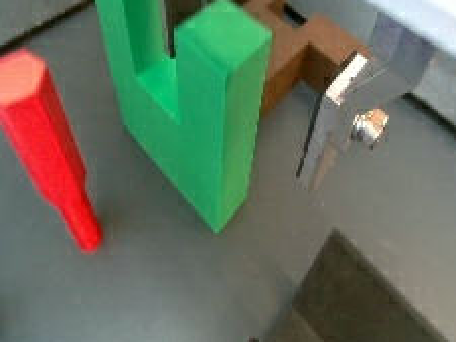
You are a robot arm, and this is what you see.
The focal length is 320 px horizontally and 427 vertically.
(1) Suppose the bright green U-shaped block at pixel (195, 114) gets packed so it sits right over the red peg. In the photo, does the bright green U-shaped block at pixel (195, 114) move left or right?
Solution: Left.
(2) Sweeping your gaze from the left side of the picture, which of the bright green U-shaped block at pixel (195, 114) or the brown block at pixel (315, 53) would you notice later?
Solution: The brown block.
(3) If the photo is revealed on screen with a downward wipe, which of the brown block at pixel (315, 53) or the bright green U-shaped block at pixel (195, 114) shows up first?
Solution: The brown block.
(4) If the photo were rotated 180 degrees, would the brown block at pixel (315, 53) be to the left or right of the red peg?
Solution: Left.
